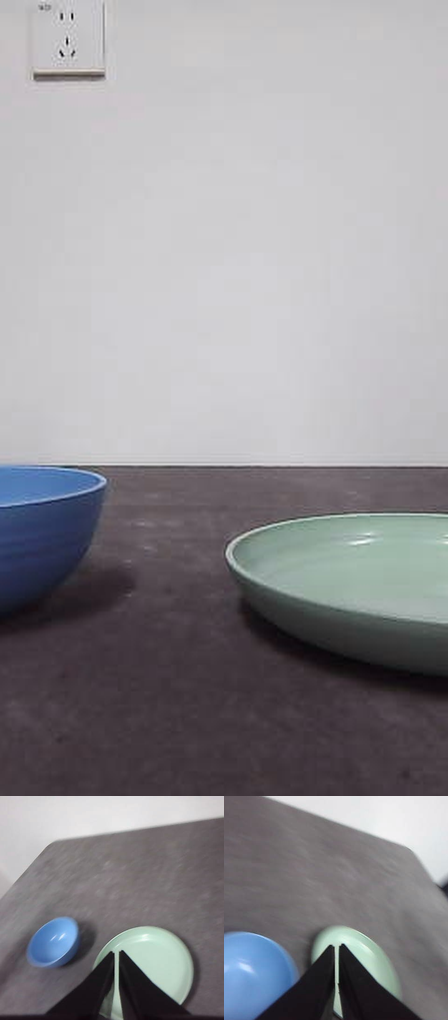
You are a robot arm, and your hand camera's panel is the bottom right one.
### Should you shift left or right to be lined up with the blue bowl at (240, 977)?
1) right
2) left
2) left

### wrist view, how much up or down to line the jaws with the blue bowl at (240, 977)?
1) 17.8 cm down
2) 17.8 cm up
1) 17.8 cm down

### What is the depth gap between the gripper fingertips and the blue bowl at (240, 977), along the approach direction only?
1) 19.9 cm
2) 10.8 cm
1) 19.9 cm

